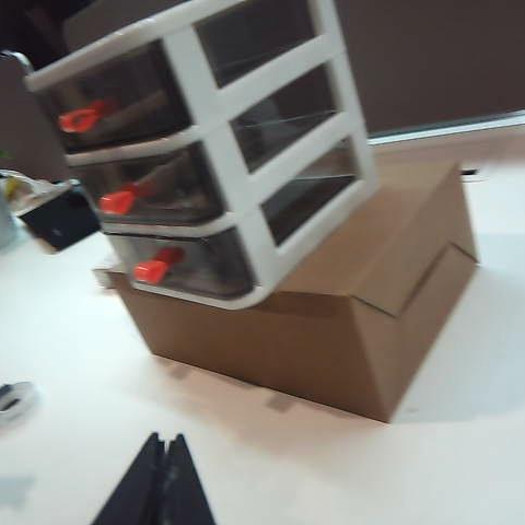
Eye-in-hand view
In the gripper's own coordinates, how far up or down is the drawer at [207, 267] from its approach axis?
For the arm to point straight at the drawer at [207, 267], its up/down shift in the tool frame is 7.6 centimeters down.
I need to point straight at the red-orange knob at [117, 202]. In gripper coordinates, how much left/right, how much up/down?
You'd move 5.4 centimeters to the left and 4.5 centimeters down.
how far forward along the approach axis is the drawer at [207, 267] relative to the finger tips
Roughly 18.7 centimeters ahead of the tips.
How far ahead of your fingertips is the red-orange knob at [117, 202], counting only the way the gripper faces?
21.0 centimeters more.
